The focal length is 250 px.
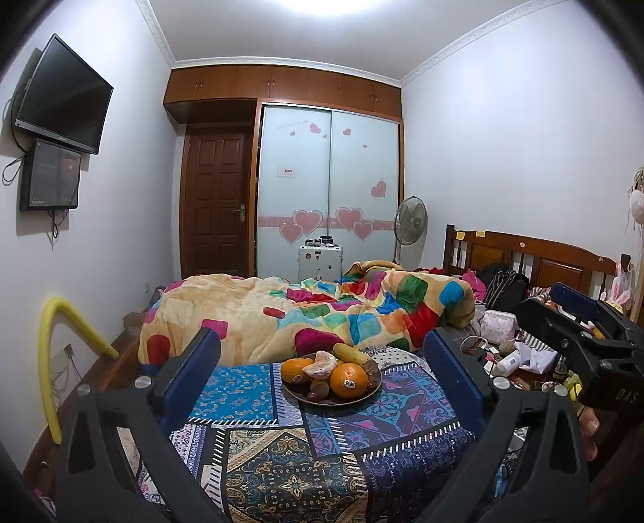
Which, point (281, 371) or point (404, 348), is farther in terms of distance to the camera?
point (404, 348)

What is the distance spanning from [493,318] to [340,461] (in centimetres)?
101.7

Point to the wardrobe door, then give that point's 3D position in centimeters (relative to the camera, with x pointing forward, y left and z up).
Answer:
[288, 172], at (223.3, 33.0, 82.5)

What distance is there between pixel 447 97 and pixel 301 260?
194.6 centimetres

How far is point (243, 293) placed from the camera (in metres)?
1.061

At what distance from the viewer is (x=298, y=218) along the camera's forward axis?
2.324 meters

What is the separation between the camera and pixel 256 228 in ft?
7.363

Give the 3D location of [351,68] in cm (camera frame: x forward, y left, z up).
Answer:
(207.7, -30.7, 206.9)

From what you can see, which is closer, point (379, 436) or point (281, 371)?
point (379, 436)

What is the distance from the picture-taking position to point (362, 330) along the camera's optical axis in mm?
817

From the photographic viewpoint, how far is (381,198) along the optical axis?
2462mm

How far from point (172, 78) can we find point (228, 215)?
177.3 cm

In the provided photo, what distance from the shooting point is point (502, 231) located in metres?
1.304

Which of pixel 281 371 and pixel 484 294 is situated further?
pixel 484 294

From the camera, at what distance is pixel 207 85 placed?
5.941ft

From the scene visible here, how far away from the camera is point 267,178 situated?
2.199 meters

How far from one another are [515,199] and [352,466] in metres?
1.622

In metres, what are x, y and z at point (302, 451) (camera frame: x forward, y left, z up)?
(0.272, 0.030, -0.273)
